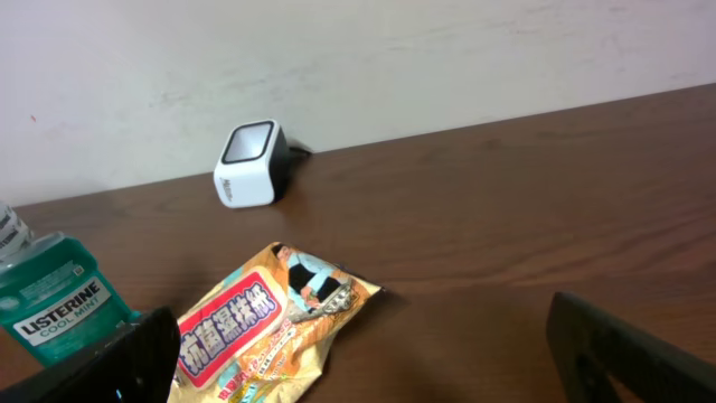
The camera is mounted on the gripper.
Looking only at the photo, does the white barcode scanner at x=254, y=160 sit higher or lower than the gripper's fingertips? In the photo, the white barcode scanner at x=254, y=160 appears higher than the gripper's fingertips.
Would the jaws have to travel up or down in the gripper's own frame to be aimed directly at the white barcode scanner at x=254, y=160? In gripper coordinates, pointing straight at the white barcode scanner at x=254, y=160 requires the gripper to move down.
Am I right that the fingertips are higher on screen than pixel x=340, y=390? Yes.
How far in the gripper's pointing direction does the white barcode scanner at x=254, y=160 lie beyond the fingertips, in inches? 16.0 in.
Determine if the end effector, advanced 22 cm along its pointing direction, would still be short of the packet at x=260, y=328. No.
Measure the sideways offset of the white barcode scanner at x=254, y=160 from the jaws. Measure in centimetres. 14.2 cm left, more or less.
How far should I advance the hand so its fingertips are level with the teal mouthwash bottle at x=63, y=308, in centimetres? Close to 13.5 cm.
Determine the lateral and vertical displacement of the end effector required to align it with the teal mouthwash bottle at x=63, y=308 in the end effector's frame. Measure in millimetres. It's 216 mm left and 112 mm down in the gripper's frame.
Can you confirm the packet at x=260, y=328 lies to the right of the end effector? No.
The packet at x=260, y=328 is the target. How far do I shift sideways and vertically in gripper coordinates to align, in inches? The sideways and vertical offset from the gripper's axis to the packet at x=260, y=328 is 2.7 in left and 4.8 in down.
